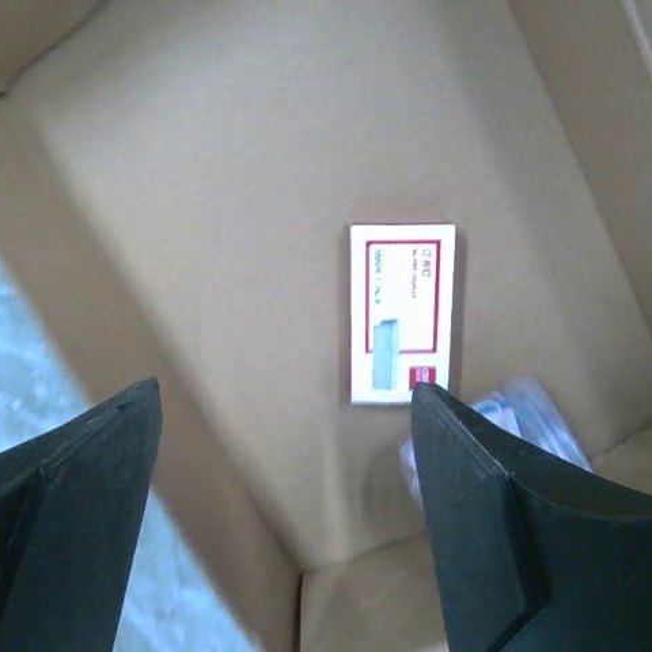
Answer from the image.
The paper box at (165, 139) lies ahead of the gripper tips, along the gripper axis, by 5 inches.
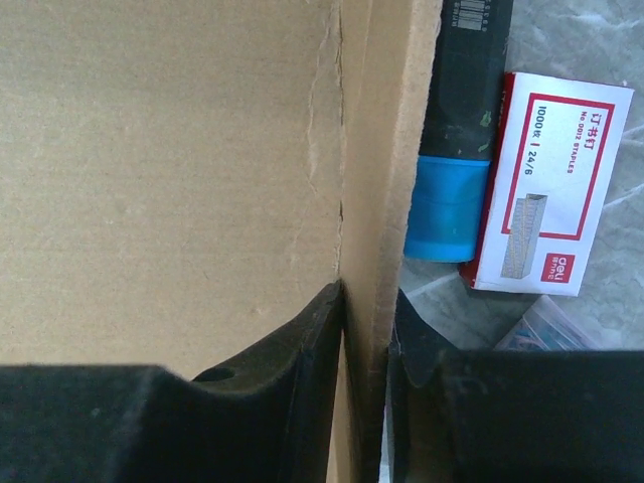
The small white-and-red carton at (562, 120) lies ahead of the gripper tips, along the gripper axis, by 1 inch.
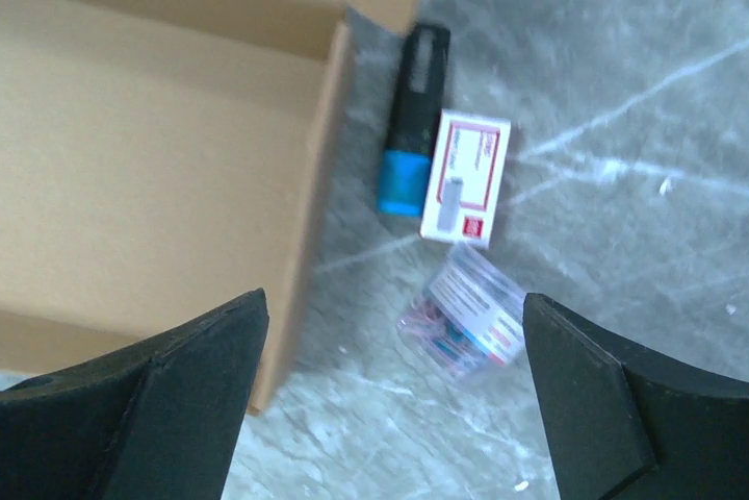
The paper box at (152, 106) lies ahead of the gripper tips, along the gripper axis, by 6 inches.
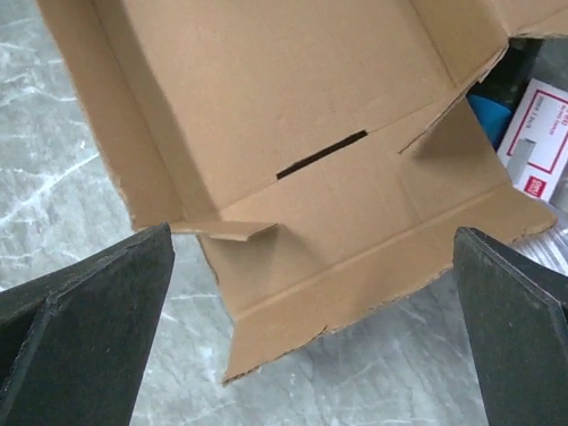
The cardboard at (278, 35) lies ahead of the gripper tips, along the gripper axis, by 7 inches.
